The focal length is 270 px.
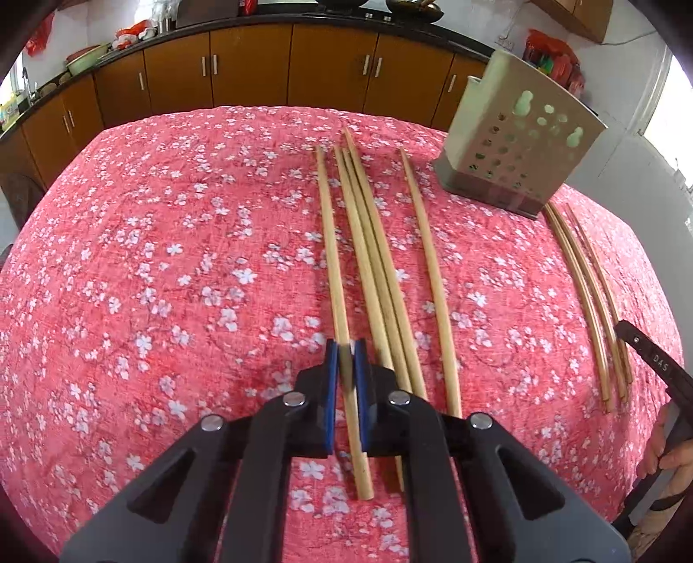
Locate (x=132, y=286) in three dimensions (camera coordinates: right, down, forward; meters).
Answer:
(-0.135, 0.002, 0.130)

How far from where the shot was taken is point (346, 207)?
18.8 cm

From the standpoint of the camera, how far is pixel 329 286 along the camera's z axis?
0.151 m

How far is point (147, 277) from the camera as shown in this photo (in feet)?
0.439

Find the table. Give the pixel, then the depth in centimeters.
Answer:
(152,260), 14.1 centimeters

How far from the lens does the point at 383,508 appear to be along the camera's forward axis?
9.0cm

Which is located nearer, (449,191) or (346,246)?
(346,246)

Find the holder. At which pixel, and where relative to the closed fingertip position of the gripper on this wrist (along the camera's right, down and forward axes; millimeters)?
(518, 154), offset (155, -150, 50)

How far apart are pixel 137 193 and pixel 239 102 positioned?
1.246 m

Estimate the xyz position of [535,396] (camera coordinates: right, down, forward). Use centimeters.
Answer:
(12.5, 7.5, 13.0)

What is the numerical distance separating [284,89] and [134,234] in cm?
125.6

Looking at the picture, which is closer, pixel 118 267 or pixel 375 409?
pixel 375 409

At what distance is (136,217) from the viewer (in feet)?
0.516

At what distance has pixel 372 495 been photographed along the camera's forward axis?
0.092 metres

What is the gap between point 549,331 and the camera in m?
0.160

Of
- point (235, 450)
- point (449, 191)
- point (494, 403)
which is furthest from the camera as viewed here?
point (449, 191)

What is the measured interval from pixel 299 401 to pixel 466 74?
5.023ft

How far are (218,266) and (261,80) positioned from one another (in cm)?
129.0

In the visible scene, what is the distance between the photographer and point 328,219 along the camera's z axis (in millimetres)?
176
